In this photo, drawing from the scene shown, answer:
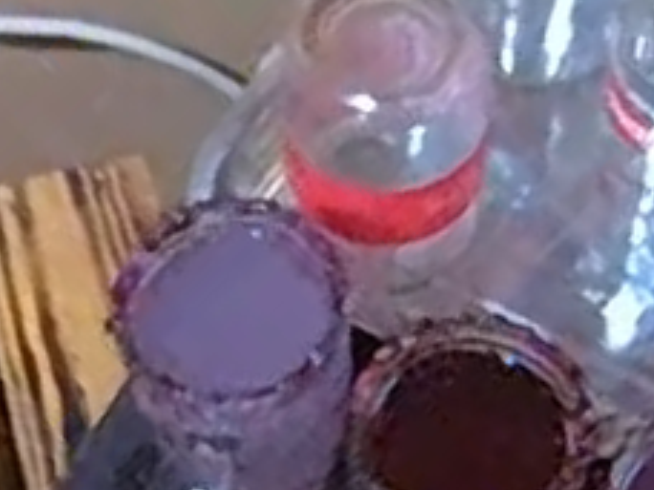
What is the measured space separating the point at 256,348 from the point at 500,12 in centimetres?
24.8

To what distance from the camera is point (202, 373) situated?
55.6cm

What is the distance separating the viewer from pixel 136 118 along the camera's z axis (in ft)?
3.356

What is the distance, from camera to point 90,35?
95.2 centimetres

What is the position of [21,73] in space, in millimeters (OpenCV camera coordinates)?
(-171, -97, 990)

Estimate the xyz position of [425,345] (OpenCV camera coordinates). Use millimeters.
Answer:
(31, 32, 548)

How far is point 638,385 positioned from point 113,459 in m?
0.206

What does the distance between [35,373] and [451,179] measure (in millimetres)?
276

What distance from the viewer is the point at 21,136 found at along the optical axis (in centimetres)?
101.7

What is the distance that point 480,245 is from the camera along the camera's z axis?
0.713m

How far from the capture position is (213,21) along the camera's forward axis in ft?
3.218

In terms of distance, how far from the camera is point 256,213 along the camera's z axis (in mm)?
578

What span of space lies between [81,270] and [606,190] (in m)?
0.268

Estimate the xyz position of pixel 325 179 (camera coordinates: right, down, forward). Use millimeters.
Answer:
(0, -25, 651)

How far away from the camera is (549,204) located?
73.0 centimetres

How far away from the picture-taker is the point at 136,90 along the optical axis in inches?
39.81
